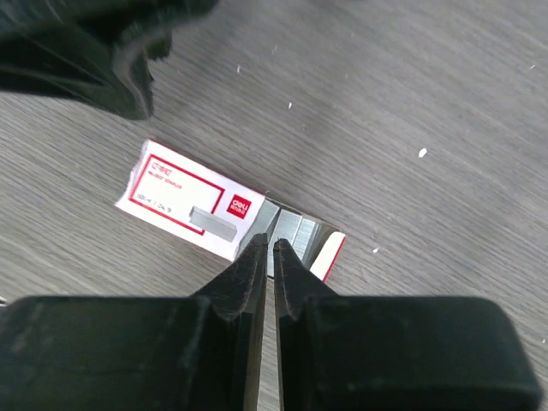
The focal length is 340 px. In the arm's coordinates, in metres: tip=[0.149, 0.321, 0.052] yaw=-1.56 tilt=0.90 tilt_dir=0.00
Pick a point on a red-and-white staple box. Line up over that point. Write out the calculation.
Red-and-white staple box: at (184, 197)
Spot straight below the gripper: (268, 240)
Error right in the image ~ -0.043 m
Error up in the image ~ 0.021 m
Image right, in the arm's axes = (cos(yaw), sin(yaw)) = (cos(-1.56), sin(-1.56)) = (0.011, -1.000)
Image up, in the arm's axes = (-sin(yaw), cos(yaw)) = (1.000, 0.011)
Move = error right * image right + error up * image up = -0.043 * (0.011, -1.000) + 0.021 * (1.000, 0.011) = (0.021, 0.043) m
New position = tip + move = (0.149, 0.321) + (0.021, 0.043) = (0.170, 0.364) m
Length of the move = sqrt(0.021**2 + 0.043**2) = 0.048 m
Lined up to begin with (within 0.02 m)? 0.048 >= 0.02, so no
